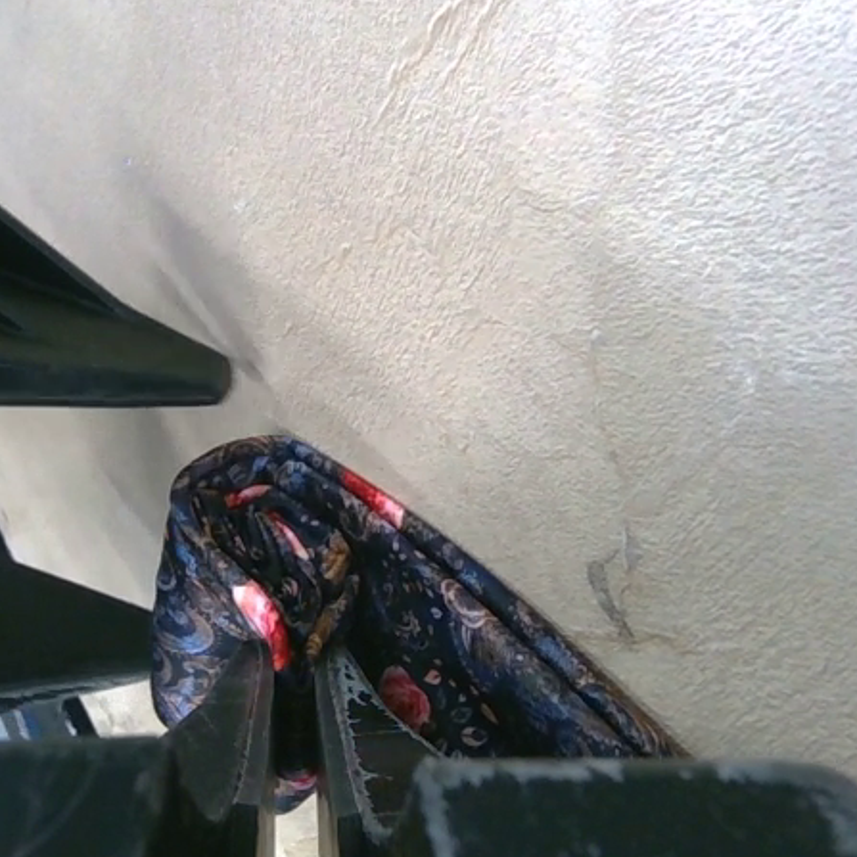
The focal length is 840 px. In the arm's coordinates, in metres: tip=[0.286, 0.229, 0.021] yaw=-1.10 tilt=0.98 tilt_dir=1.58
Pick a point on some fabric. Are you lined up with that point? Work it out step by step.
Fabric: pixel (307, 566)
Where the gripper would land if it went straight down: (390, 617)
Error right in the picture: about 0.000 m
Error up in the picture: about 0.018 m
Picture right, in the arm's axes = (cos(yaw), sin(yaw)) = (cos(-1.10), sin(-1.10)) = (0.454, -0.891)
Picture up, in the arm's axes = (-sin(yaw), cos(yaw)) = (0.891, 0.454)
Move = error right * picture right + error up * picture up = 0.000 * (0.454, -0.891) + 0.018 * (0.891, 0.454) = (0.016, 0.008) m
Goal = tip + move = (0.286, 0.229) + (0.016, 0.008) = (0.302, 0.237) m
Length of the move = sqrt(0.016^2 + 0.008^2) = 0.018 m
Lined up (within 0.02 m)? 0.018 < 0.02, so yes
